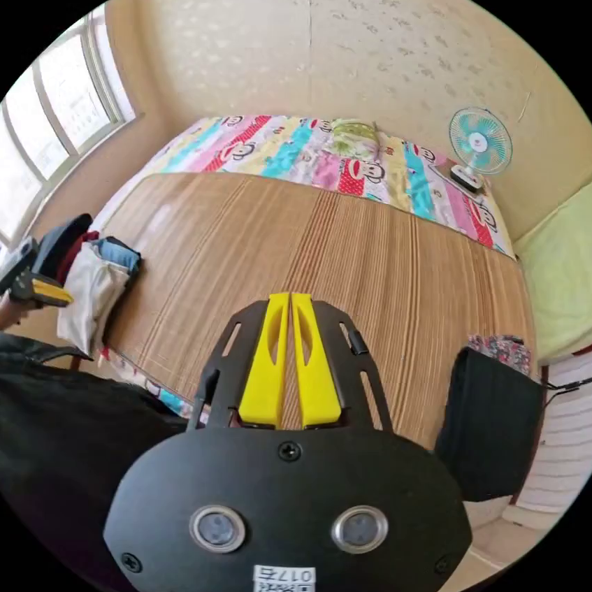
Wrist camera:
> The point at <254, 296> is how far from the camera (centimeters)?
46.6 centimeters
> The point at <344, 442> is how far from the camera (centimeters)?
4.6 centimeters
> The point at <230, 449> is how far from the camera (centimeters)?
4.3 centimeters
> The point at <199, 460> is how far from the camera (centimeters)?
3.9 centimeters
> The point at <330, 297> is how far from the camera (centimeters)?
44.5 centimeters
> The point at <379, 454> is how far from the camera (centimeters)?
4.2 centimeters
